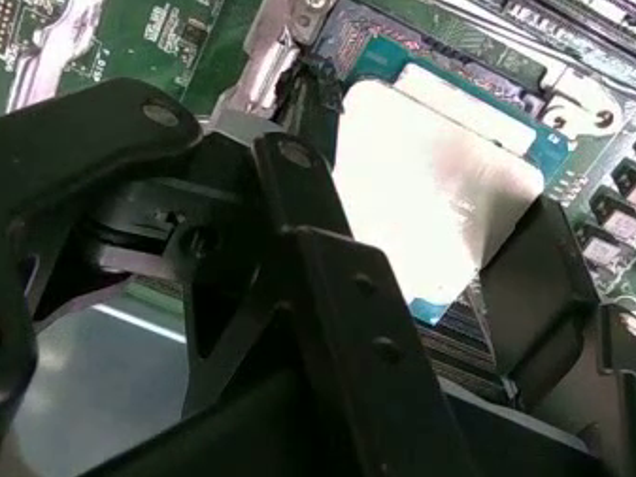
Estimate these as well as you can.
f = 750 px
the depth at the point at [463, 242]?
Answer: 15.6 cm
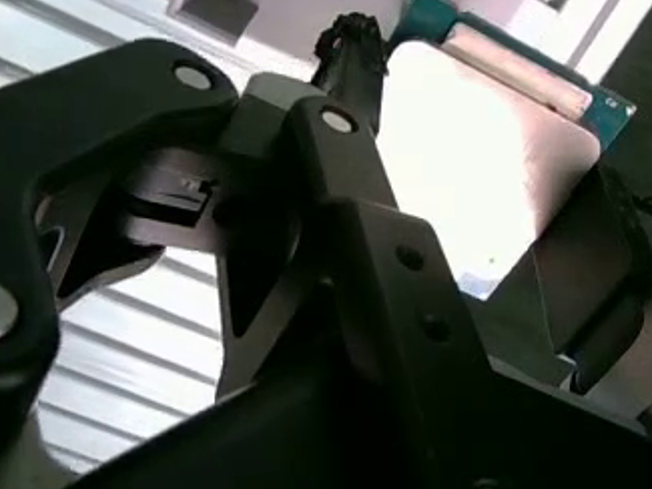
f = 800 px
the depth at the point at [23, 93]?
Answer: 9.2 cm
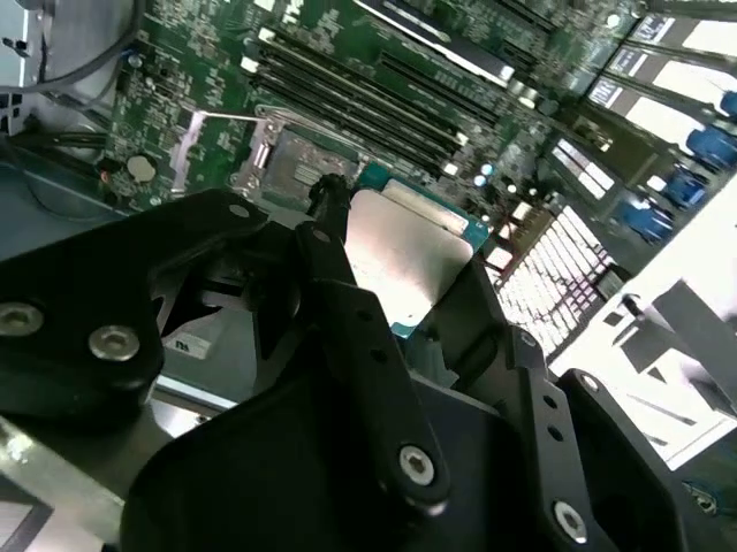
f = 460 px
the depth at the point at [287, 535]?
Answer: 5.6 cm
